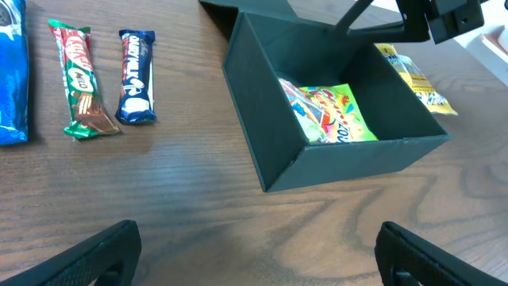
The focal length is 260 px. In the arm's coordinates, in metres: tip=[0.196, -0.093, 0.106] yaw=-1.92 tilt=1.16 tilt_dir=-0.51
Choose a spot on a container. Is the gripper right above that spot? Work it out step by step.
Container: pixel (357, 163)
Spot straight below the gripper: below the picture
Gap right in the picture ~ 0.130 m
Gap up in the picture ~ 0.107 m
Picture right, in the arm's axes = (cos(yaw), sin(yaw)) = (cos(-1.92), sin(-1.92)) = (-0.342, -0.940)
Picture up, in the arm's axes = (-sin(yaw), cos(yaw)) = (0.940, -0.342)
Move = gap right * picture right + gap up * picture up = 0.130 * (-0.342, -0.940) + 0.107 * (0.940, -0.342) = (0.056, -0.159) m
New position = tip + move = (0.196, -0.093) + (0.056, -0.159) = (0.252, -0.252) m
Length of the move = sqrt(0.056**2 + (-0.159)**2) = 0.169 m
Lined up (within 0.02 m)? 0.169 >= 0.02, so no
